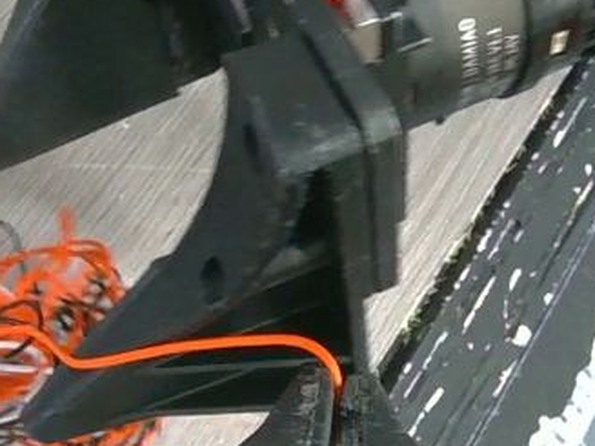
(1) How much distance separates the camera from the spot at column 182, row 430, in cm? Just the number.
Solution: 37.0
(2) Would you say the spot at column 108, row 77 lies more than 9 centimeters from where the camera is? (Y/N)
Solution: Y
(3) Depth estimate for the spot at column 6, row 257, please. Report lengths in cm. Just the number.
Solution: 34.7
